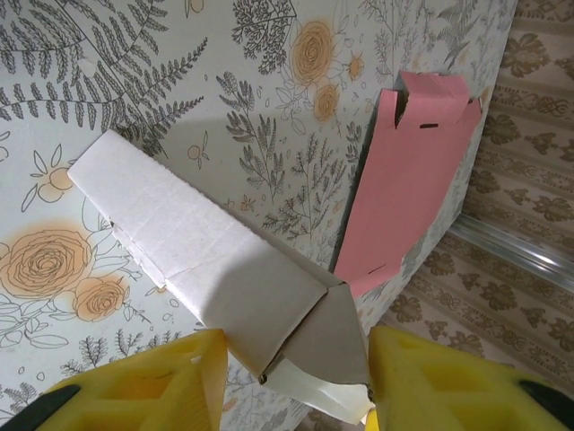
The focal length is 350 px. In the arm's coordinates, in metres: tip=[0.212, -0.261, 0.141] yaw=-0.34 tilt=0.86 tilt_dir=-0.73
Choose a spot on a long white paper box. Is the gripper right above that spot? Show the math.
Long white paper box: pixel (285, 313)
Spot straight below the gripper: (296, 344)
Gap right in the image ≈ 0.001 m
Gap up in the image ≈ 0.010 m
Image right, in the arm's axes = (cos(yaw), sin(yaw)) = (cos(-0.34), sin(-0.34)) = (0.943, -0.333)
Image up, in the arm's axes = (-sin(yaw), cos(yaw)) = (0.333, 0.943)
Move = gap right × image right + gap up × image up = 0.001 × (0.943, -0.333) + 0.010 × (0.333, 0.943) = (0.004, 0.009) m
Goal = tip + move = (0.212, -0.261) + (0.004, 0.009) = (0.216, -0.252) m
Distance to move = √(0.004² + 0.009²) = 0.010 m
Lined up (within 0.02 m)? 0.010 < 0.02, so yes
